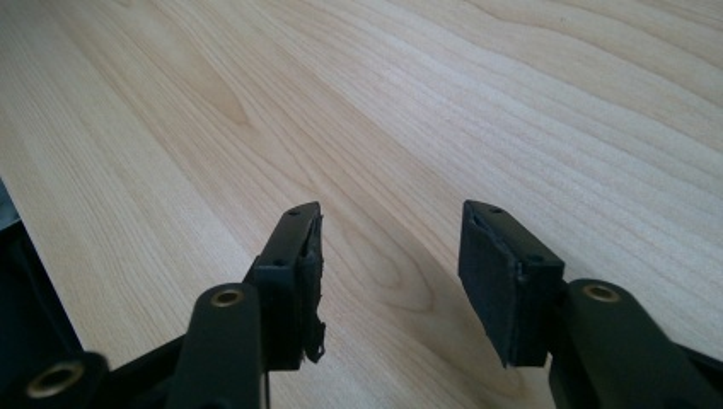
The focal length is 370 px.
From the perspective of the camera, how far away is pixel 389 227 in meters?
0.140

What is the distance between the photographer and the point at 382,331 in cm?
12.9

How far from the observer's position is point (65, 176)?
0.651 ft

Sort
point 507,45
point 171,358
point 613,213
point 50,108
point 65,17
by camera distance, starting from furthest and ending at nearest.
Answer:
point 65,17
point 50,108
point 507,45
point 613,213
point 171,358

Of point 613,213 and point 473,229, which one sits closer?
point 473,229

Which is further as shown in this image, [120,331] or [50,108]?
[50,108]

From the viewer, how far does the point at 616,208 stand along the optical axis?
0.121 m

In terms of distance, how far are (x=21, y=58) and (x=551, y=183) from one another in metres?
0.329

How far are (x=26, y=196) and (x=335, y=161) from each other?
0.178m

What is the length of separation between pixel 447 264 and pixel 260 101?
0.116 metres

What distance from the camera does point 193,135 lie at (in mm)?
183

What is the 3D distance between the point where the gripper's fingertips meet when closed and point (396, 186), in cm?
3.5

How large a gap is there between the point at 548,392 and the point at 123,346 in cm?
16.2

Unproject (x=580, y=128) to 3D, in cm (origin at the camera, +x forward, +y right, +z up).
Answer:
(13.3, 7.9, 2.7)

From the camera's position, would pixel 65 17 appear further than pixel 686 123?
Yes

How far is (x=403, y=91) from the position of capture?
0.158 meters

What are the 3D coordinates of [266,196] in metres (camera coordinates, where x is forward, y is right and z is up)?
(0.159, -0.040, 0.003)

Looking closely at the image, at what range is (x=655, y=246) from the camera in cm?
11.5

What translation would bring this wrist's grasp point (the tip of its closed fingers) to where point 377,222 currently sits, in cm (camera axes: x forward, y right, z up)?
(3.0, -0.2, 0.0)

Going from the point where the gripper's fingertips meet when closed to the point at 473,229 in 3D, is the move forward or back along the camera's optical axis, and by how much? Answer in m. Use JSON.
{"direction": "back", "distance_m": 0.022}

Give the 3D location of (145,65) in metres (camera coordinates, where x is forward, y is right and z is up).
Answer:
(0.211, -0.123, 0.079)

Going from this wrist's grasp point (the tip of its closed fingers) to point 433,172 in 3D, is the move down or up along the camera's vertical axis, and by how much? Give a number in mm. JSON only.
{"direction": "up", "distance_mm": 19}

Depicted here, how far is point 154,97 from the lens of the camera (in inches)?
7.87

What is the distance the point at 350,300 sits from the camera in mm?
135

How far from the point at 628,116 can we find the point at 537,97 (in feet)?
0.100

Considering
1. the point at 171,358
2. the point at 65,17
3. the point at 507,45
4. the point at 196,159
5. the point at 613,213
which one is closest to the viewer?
the point at 171,358

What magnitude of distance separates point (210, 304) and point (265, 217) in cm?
9.2
